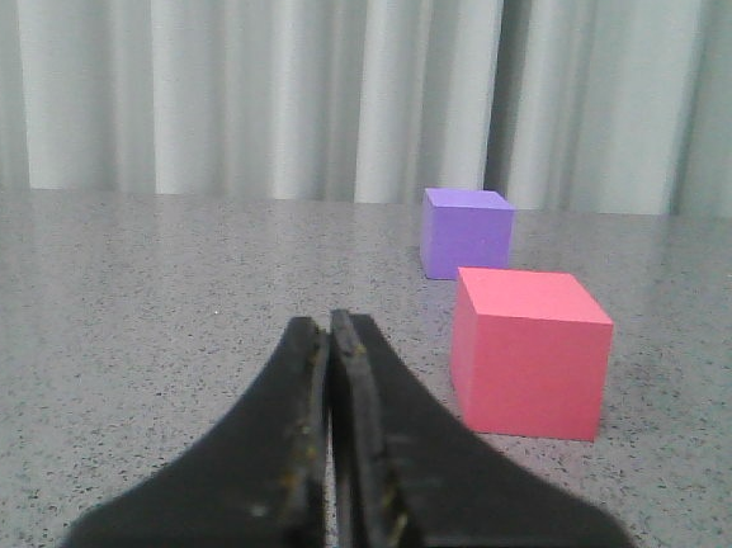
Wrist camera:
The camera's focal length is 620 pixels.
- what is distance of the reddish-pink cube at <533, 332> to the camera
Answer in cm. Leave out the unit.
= 28
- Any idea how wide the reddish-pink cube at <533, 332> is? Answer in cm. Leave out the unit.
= 7
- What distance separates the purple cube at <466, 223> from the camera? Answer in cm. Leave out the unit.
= 48
